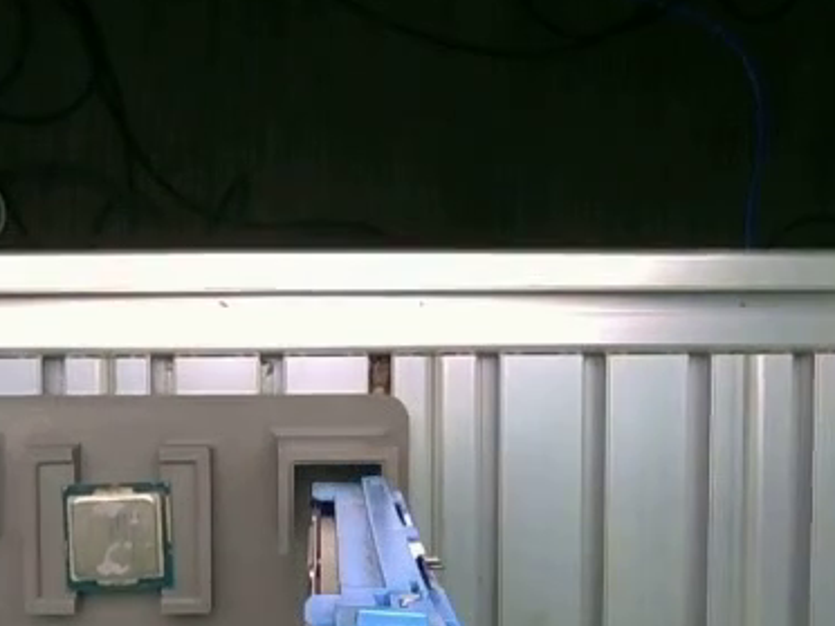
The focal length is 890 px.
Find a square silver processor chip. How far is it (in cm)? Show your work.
Pixel: (115, 537)
Endpoints: (115, 486), (119, 589)
Span in pixels = √((119 - 115)² + (589 - 486)²) = 103 px
Real span ≈ 3.6 cm
Depth = focal length · real span / span in pixels = 890 · 3.6 / 103 = 31.1 cm
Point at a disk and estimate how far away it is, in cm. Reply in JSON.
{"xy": [369, 557], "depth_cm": 18.5}
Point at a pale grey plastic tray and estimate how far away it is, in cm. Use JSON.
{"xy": [46, 436], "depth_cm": 31.4}
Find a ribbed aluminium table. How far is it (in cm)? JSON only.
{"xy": [717, 548], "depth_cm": 33.5}
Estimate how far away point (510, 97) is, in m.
1.167
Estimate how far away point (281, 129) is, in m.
1.158
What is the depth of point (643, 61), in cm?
117.1
